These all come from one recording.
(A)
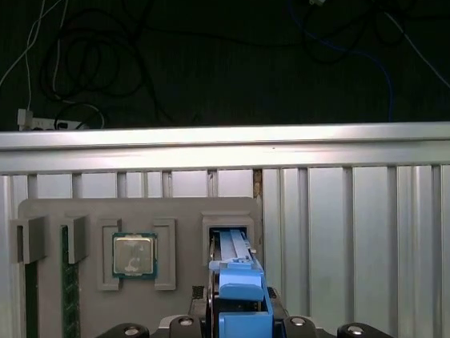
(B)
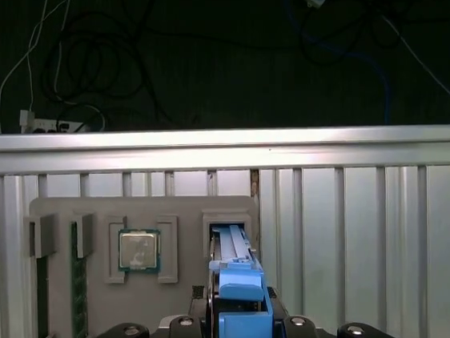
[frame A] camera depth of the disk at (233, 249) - 17.9cm.
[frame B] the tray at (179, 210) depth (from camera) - 28.7cm.
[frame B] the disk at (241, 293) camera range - 12.7cm.
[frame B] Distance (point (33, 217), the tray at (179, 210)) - 12.3cm.
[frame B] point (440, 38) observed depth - 115.9cm.
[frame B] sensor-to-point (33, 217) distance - 26.2cm.
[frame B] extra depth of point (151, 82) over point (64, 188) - 82.9cm.
